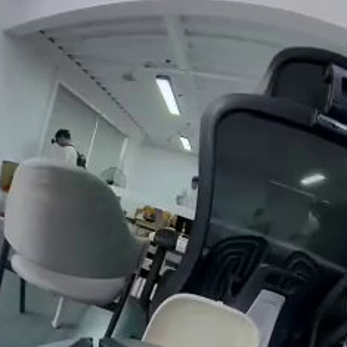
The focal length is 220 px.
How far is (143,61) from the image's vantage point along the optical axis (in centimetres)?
335.4

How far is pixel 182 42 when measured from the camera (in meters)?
2.55

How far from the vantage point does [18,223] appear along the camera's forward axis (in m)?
0.45

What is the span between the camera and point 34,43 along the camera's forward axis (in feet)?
9.02

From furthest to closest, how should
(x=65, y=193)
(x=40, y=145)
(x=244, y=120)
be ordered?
(x=40, y=145) > (x=244, y=120) > (x=65, y=193)

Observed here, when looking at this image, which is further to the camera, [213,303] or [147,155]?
[147,155]

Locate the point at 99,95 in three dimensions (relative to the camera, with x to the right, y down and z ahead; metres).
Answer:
(-1.471, -1.725, 4.651)

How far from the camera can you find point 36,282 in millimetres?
525

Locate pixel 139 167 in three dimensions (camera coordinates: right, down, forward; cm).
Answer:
(-94.6, -18.4, 645.8)

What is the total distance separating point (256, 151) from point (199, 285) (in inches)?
13.95

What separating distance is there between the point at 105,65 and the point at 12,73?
1.57 m

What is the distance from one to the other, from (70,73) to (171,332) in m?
4.31

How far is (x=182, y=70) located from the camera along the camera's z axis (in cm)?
305.4

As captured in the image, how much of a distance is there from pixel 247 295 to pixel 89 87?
4638mm

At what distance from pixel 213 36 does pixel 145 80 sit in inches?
65.63

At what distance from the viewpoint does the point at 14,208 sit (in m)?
0.46

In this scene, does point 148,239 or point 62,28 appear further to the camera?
point 62,28

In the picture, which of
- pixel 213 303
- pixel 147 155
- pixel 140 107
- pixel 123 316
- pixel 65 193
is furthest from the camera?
pixel 147 155

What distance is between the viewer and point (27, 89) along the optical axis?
2.80 meters

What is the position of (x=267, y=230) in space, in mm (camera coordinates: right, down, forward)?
(227, 125, 530)

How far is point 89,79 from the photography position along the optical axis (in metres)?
4.22

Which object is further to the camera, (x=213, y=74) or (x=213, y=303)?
(x=213, y=74)

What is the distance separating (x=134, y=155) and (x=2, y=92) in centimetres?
426.5
